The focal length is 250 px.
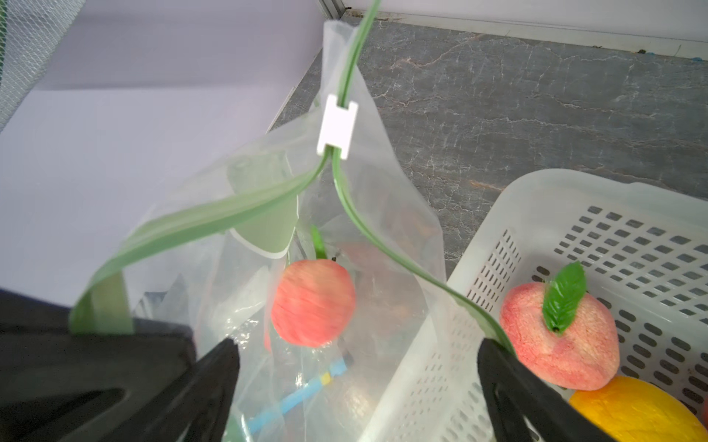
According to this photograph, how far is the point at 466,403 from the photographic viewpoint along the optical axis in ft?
0.79

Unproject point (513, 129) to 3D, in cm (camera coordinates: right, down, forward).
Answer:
(19.0, -9.6, 29.8)

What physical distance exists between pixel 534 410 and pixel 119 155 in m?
0.59

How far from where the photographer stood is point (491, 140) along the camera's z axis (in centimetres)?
30.6

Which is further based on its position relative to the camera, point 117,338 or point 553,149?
point 553,149

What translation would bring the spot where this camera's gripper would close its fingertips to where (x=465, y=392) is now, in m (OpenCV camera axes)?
(0.107, 0.113, 0.148)

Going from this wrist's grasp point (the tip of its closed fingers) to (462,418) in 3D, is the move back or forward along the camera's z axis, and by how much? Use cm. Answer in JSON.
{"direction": "forward", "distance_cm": 14.4}

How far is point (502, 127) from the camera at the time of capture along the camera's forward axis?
0.996 ft

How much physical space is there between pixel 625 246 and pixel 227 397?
26.5 centimetres

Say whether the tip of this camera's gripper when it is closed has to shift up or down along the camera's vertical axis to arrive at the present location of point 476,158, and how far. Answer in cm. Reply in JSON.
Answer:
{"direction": "up", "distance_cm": 11.6}

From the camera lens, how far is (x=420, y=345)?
0.18 meters

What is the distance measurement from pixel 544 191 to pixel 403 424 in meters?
0.19

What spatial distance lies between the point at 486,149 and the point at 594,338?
0.21 m

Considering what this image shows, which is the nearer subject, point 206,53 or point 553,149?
point 553,149

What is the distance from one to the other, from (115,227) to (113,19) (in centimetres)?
31.9

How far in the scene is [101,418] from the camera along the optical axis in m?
0.07

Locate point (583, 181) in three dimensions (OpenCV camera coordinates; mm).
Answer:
(153, -21, 166)

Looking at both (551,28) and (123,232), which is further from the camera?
(123,232)

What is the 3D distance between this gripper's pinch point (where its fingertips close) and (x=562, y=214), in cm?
19.3

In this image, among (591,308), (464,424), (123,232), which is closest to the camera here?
(591,308)

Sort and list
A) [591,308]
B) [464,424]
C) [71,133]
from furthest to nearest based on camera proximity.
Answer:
[71,133]
[464,424]
[591,308]

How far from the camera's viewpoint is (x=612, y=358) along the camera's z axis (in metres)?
0.16

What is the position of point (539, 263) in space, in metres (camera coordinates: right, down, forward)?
(0.183, 0.045, 0.246)

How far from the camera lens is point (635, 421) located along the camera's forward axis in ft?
0.50

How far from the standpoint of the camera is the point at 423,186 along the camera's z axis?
329 millimetres

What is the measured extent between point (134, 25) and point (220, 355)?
50.3 centimetres

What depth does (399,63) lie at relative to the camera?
408 millimetres
